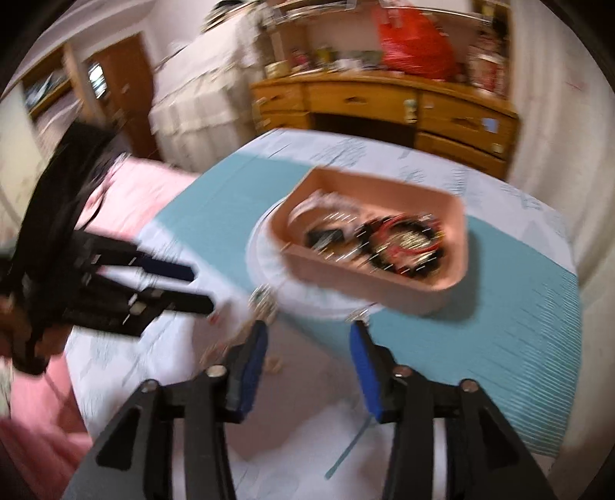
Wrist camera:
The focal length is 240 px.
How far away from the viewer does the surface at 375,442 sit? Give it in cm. 12.9 centimetres
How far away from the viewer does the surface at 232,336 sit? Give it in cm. 20.0 centimetres
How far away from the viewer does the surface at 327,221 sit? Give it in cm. 26.3 centimetres
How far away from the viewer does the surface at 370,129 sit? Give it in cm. 84.4 centimetres
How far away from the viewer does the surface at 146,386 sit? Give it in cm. 6.1 centimetres
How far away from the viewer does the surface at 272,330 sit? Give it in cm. 19.9 centimetres
